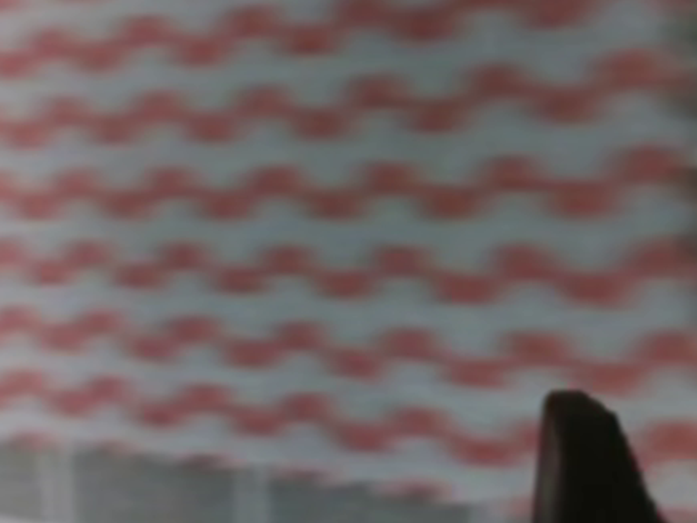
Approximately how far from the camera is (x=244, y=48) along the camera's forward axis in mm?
187

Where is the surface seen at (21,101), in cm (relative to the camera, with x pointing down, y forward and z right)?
(-3.4, 20.7, -6.9)

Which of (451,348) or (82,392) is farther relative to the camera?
(82,392)

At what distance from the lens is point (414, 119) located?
0.177 meters

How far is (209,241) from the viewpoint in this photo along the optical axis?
0.196m

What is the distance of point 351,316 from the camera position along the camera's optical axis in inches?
7.33

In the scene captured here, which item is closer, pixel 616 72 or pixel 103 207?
pixel 616 72

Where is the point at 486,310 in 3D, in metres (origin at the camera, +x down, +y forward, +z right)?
(0.009, 0.177, 0.025)

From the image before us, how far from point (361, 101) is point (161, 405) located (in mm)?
77

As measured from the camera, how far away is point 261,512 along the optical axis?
7.87 inches

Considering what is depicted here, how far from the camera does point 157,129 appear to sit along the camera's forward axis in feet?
0.644

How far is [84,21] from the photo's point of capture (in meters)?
0.199

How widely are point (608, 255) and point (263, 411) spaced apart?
7.4 cm

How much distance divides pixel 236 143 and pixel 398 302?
0.147ft

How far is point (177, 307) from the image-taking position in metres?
0.200

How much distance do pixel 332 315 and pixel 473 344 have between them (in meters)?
0.028

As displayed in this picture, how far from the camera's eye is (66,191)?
0.676 ft

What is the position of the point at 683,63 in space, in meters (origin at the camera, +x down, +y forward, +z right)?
(-0.032, 0.160, 0.054)

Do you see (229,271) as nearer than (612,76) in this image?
No

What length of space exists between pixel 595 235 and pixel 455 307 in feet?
0.092
